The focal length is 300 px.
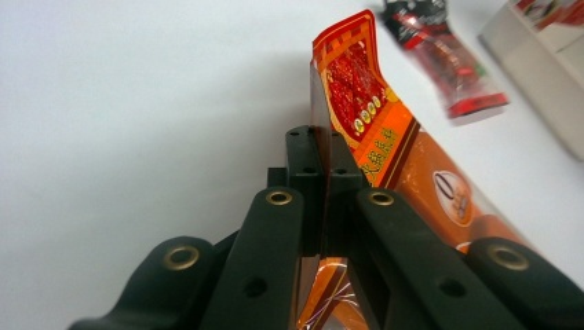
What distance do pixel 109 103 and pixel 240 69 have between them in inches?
3.37

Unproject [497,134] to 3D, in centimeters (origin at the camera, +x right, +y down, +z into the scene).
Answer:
(21.6, -3.2, 30.8)

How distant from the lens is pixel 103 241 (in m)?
0.127

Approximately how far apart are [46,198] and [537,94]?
474mm

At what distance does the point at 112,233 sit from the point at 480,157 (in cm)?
29.4

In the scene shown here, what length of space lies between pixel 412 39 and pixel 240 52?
0.622ft

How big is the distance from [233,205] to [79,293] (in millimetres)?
73

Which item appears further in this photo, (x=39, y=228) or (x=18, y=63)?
(x=18, y=63)

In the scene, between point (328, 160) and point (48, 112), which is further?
point (48, 112)

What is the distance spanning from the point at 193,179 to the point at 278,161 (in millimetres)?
52

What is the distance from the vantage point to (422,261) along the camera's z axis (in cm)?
5.6

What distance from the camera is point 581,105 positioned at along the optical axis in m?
0.323

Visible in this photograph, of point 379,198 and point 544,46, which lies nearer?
point 379,198

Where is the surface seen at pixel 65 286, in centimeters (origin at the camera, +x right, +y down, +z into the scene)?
(-8.7, 4.8, 11.5)

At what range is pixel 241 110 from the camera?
0.190 meters

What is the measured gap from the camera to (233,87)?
7.72 inches

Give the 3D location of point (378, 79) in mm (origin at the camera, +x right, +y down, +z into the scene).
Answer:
(56, -55, 192)

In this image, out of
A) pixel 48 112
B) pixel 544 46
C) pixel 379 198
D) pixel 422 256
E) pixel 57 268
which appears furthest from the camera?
pixel 544 46

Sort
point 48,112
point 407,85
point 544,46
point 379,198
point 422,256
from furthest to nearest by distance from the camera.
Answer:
point 544,46 → point 407,85 → point 48,112 → point 379,198 → point 422,256

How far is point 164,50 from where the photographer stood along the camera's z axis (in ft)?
0.617

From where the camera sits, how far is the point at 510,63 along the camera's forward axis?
37.5cm

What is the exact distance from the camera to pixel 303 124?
20.6 centimetres

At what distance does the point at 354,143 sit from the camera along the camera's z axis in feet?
0.530
